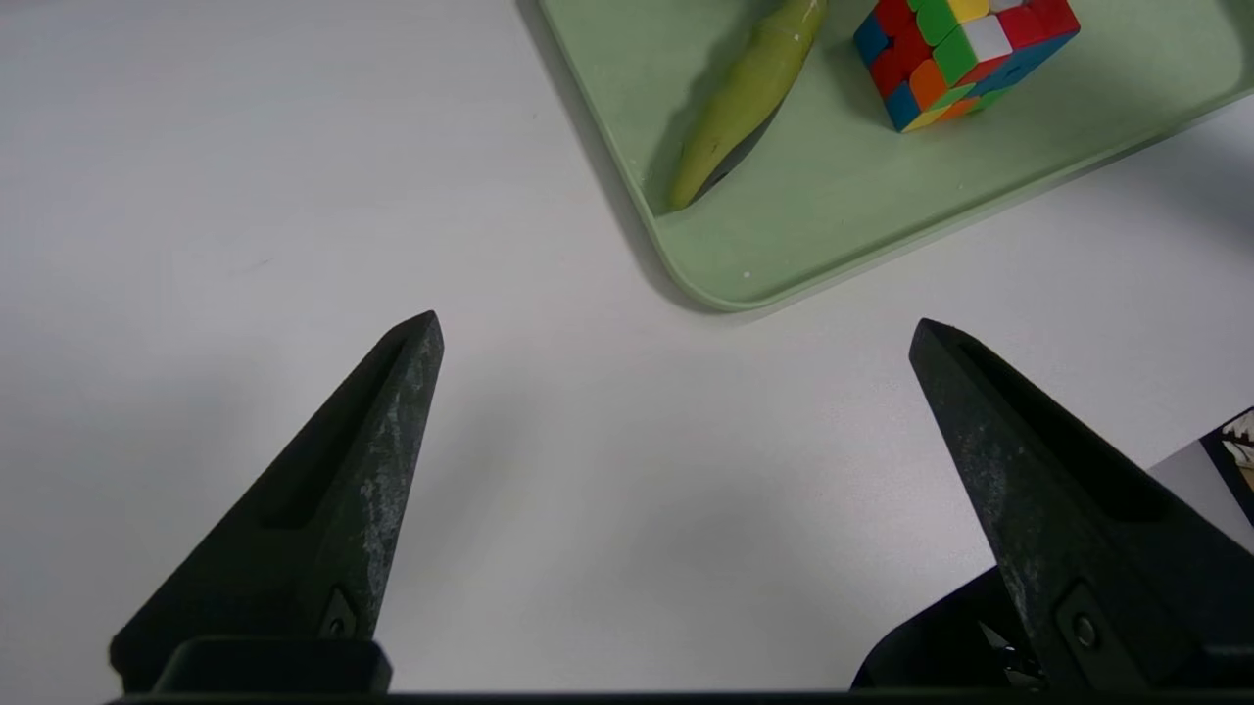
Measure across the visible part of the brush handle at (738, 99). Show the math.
Actual span ~ 2.5 cm
Edges: (719, 87), (770, 120)
Span in pixels = sqrt((770 - 719)**2 + (120 - 87)**2) = 61 px
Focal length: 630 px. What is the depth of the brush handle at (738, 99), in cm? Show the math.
Distance = focal length * actual span / span in pixels = 630 * 2.5 / 61 = 25.8 cm
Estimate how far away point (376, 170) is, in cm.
25.7
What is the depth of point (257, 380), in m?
0.234
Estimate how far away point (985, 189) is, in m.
0.304
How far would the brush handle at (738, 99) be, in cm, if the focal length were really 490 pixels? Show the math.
Distance = focal length * actual span / span in pixels = 490 * 2.5 / 61 = 20.1 cm
